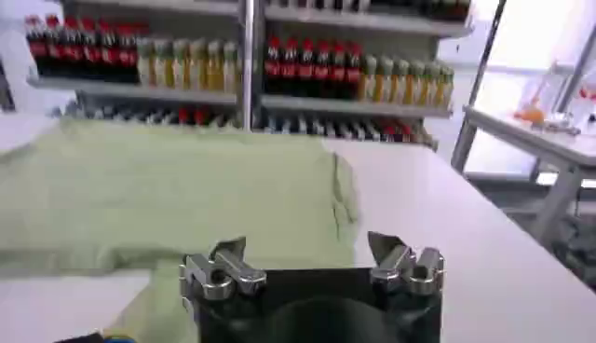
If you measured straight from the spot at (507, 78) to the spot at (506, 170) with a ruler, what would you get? I get 70.2 cm.
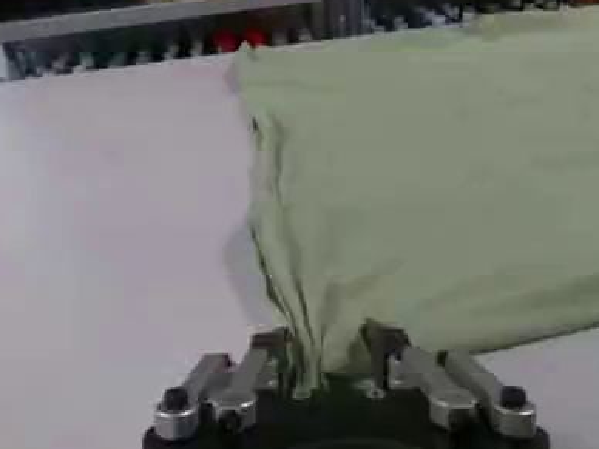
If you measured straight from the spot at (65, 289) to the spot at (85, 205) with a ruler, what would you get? I get 7.5 cm.
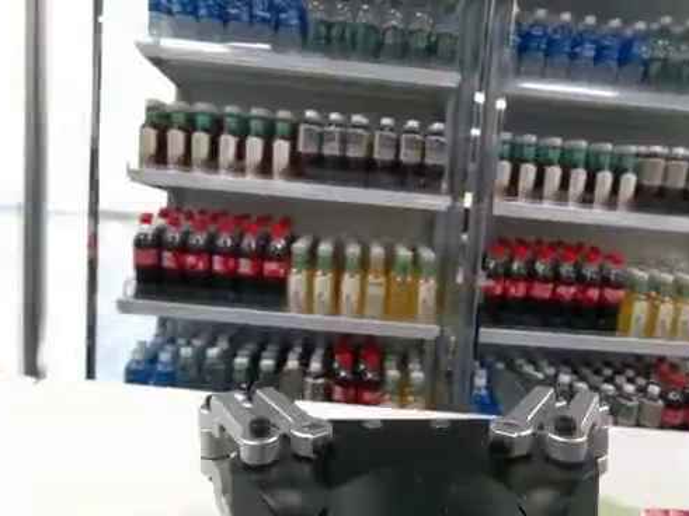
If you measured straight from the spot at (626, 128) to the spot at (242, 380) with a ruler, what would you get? I get 148.5 cm.
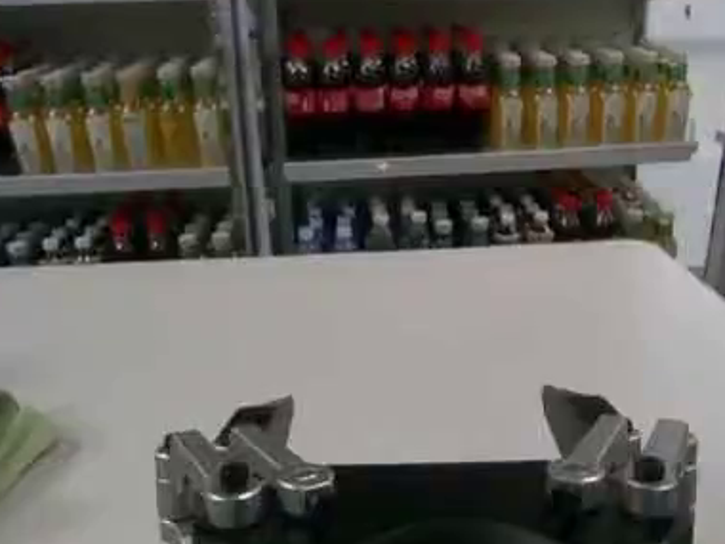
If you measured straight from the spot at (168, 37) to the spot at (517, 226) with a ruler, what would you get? I get 92.3 cm.
